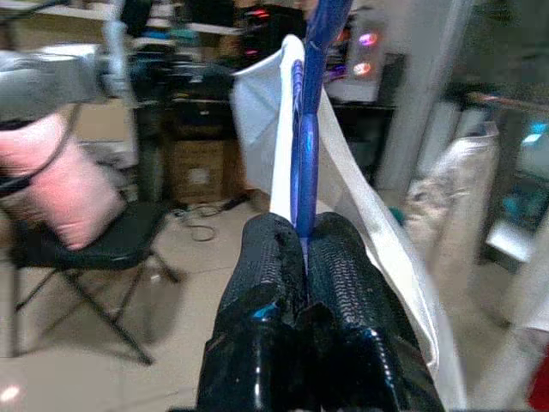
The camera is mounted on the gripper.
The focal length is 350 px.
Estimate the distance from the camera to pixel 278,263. The depth at pixel 278,263 is 6.9 centimetres.
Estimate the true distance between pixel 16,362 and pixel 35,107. The estimated distance from pixel 35,107 to pixel 16,362 is 105.3 centimetres.
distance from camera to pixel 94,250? The estimated depth of pixel 94,250 from the camera is 90.4 centimetres.
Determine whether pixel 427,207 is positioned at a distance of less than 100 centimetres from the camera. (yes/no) yes
